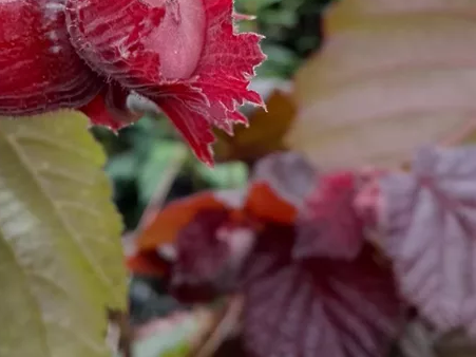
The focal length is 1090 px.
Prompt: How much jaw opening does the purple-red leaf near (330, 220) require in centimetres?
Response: About 2.2cm.

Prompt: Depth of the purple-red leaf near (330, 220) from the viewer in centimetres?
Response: About 27.7cm.

